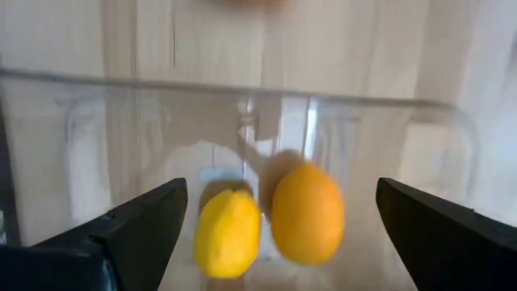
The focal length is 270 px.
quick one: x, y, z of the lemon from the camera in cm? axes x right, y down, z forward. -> (-1.9, 5.9, 17.8)
